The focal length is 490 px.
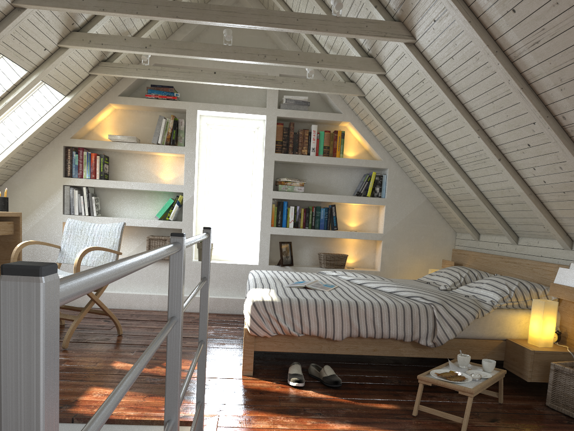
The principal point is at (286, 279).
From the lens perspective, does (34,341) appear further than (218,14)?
No

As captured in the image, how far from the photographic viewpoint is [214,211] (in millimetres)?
4768

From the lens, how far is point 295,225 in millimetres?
4515

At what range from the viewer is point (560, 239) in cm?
294

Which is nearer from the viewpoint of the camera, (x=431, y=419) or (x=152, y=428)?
(x=152, y=428)

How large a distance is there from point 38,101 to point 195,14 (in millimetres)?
1821

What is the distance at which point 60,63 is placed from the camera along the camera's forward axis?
3309mm

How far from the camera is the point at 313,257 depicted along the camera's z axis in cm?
473

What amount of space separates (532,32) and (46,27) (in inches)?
102

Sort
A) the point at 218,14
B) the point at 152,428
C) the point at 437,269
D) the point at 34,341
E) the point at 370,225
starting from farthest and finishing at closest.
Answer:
the point at 370,225
the point at 437,269
the point at 218,14
the point at 152,428
the point at 34,341

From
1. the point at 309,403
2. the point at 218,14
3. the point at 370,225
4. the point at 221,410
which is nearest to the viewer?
the point at 221,410

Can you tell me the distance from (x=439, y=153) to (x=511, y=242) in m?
0.85

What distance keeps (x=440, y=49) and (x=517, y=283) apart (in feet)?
4.63

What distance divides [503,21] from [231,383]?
2077 mm

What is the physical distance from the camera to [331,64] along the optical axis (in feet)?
10.6

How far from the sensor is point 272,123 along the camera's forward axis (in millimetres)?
4351

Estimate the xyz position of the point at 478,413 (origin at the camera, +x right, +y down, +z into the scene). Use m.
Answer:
(0.93, 0.65, 2.38)

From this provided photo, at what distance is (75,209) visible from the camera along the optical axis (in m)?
4.33

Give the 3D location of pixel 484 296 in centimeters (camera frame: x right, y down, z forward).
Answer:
(123, 10, 308)

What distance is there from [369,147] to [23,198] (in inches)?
122

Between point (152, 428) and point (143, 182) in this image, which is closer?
point (152, 428)

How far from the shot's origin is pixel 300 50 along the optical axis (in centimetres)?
429

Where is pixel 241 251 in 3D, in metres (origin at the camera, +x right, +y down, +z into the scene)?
(-0.44, -0.28, 4.78)
